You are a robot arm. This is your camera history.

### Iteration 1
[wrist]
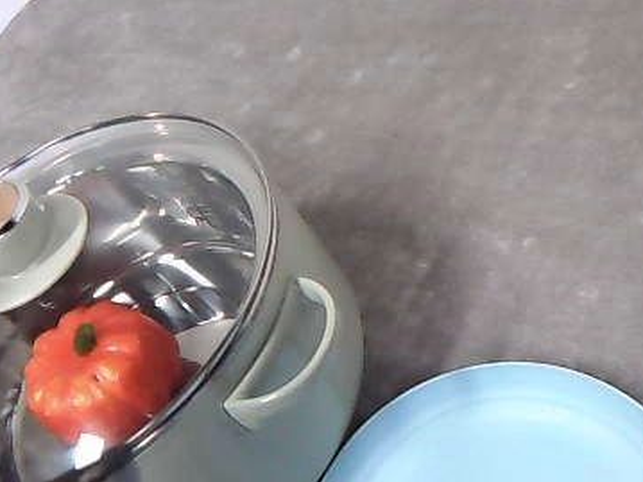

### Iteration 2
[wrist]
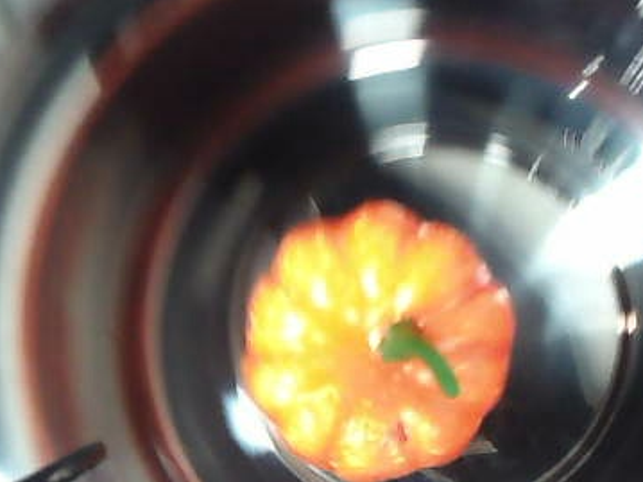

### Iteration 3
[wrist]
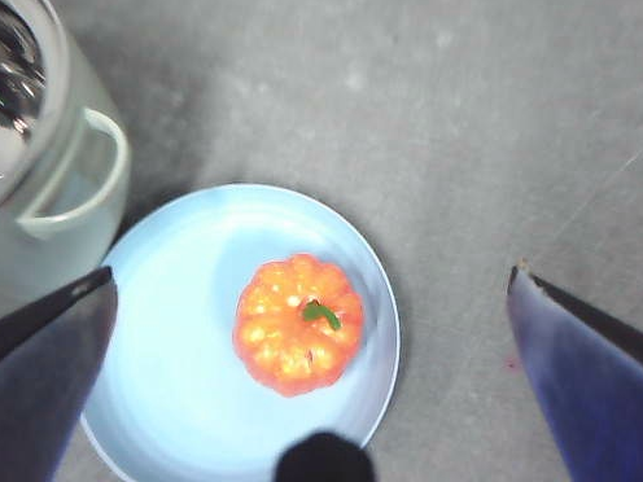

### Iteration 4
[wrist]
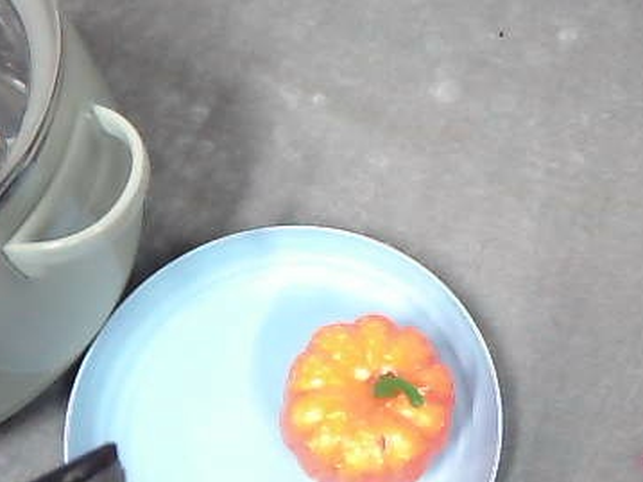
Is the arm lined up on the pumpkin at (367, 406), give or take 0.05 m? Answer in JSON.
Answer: {"result": false}
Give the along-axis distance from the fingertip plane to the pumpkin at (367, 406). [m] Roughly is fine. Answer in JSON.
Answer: {"result_m": 0.19}
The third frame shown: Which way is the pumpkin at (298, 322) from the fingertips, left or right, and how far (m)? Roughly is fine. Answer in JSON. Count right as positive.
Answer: {"right_m": -0.01}
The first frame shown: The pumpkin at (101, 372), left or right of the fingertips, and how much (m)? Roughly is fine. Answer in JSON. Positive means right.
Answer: {"right_m": -0.15}
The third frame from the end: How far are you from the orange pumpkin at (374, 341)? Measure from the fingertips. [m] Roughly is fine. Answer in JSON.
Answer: {"result_m": 0.08}
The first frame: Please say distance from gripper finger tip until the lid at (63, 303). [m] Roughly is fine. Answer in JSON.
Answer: {"result_m": 0.40}
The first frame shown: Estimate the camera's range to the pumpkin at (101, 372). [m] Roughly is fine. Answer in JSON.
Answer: {"result_m": 0.41}
